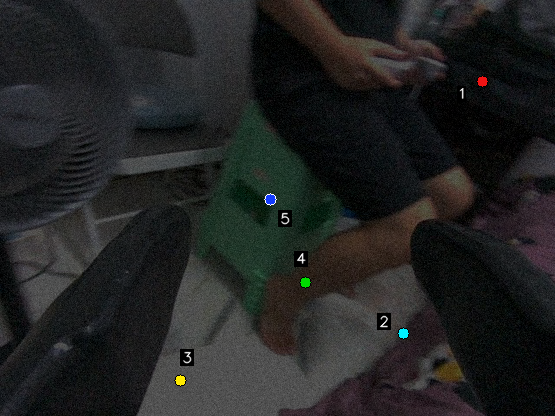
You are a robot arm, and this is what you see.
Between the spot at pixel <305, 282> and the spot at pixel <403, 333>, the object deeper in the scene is the spot at pixel <403, 333>.
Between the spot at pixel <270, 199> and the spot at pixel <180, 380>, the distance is 19.0 in.
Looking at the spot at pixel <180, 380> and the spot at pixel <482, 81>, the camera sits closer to the spot at pixel <180, 380>.
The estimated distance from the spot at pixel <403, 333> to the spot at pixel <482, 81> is 31.3 in.
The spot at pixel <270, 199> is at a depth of 35.2 in.
